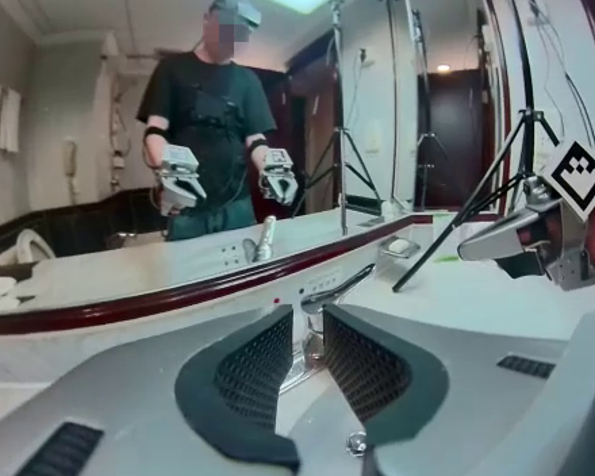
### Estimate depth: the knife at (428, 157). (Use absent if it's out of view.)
absent

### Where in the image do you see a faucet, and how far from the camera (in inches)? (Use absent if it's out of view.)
(333, 295), 11.4in

